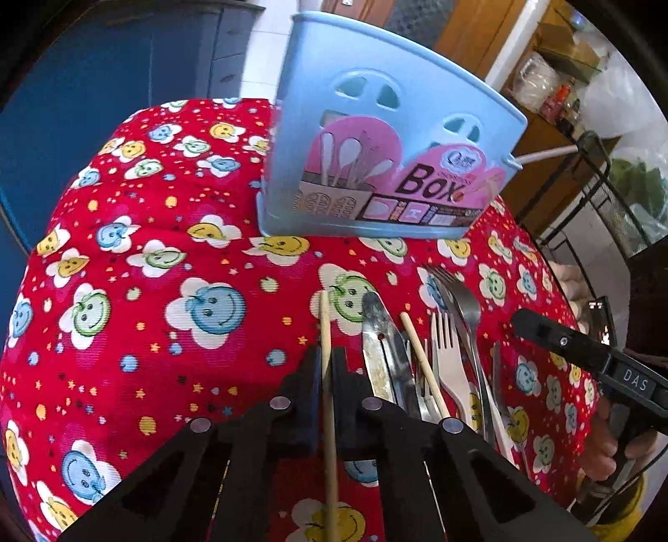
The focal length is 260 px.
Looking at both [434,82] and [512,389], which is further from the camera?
[512,389]

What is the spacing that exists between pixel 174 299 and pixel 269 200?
0.080 metres

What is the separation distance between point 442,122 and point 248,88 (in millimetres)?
1380

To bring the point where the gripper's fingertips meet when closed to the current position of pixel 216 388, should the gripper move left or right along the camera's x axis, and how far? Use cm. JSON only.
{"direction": "left", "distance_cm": 5.1}

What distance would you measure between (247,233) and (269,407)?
0.125 m

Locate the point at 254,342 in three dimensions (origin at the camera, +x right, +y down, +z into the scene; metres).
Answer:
(-0.035, 0.027, 0.118)

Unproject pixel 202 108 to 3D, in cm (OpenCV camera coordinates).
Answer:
(-15.8, -22.3, 23.8)

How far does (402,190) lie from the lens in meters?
0.145

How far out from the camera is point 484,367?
0.151m

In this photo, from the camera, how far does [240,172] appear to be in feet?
0.647

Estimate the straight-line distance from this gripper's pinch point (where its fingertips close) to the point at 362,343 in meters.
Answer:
0.019

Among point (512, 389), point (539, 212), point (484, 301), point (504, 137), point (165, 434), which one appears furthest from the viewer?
point (539, 212)

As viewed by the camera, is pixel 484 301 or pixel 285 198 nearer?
pixel 285 198

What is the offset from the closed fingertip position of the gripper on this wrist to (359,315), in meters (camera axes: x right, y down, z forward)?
(0.017, -0.018, 0.010)

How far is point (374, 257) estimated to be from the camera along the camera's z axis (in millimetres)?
159

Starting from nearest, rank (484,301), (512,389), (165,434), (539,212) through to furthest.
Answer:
(165,434), (512,389), (484,301), (539,212)

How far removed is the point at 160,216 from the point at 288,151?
0.110 metres

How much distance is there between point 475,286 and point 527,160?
0.120 metres

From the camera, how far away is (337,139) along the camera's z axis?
0.110 m

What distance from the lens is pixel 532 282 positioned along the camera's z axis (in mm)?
224

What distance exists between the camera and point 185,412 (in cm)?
9.3

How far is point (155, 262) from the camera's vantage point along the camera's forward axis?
0.409 ft

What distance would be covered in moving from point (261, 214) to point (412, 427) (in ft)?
0.520

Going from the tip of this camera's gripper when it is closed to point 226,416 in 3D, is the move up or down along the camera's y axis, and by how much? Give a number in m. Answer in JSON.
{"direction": "down", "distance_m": 0.025}

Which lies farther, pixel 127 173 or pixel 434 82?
pixel 127 173

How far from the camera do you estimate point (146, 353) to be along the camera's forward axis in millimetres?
96

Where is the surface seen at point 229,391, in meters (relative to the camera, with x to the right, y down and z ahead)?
(-0.046, 0.049, 0.106)
